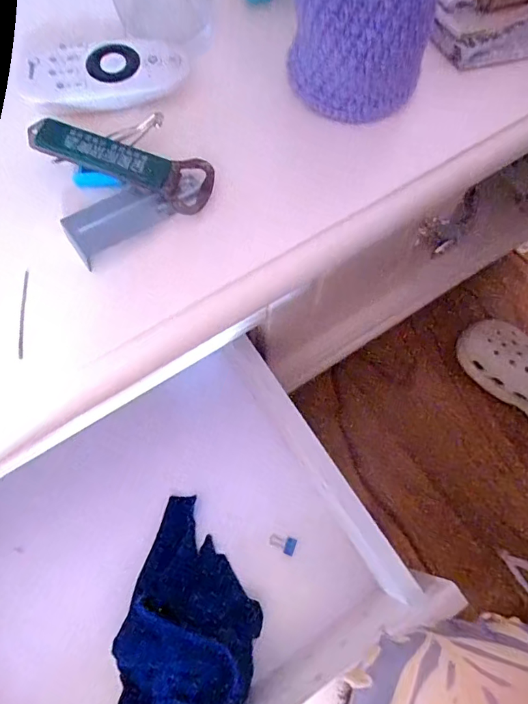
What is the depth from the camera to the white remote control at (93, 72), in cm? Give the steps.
Edge pixels: (16, 84), (189, 69)
Actual span across the line of sight ≈ 10.9 cm
Span in pixels = √((189 - 16)² + (84 - 69)²) = 174 px
Focal length ≈ 490 px
Distance from the camera = focal length · actual span / span in pixels = 490 · 10.9 / 174 = 30.7 cm
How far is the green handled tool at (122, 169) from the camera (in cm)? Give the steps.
Edge pixels: (28, 141), (212, 193)
Actual span across the line of sight ≈ 11.1 cm
Span in pixels = √((212 - 28)² + (193 - 141)²) = 191 px
Distance from the camera = focal length · actual span / span in pixels = 490 · 11.1 / 191 = 28.5 cm
